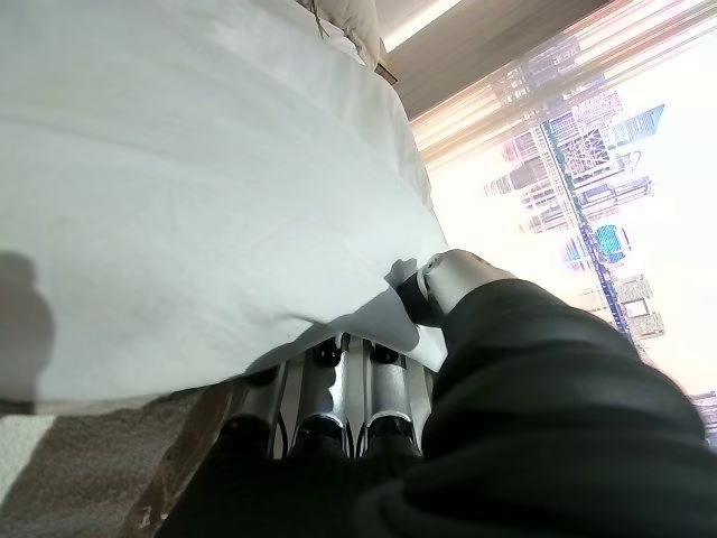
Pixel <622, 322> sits 225.1 centimeters from the camera.
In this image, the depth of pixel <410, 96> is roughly 277.9 centimeters.
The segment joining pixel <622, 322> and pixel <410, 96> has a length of 222.4 centimeters.
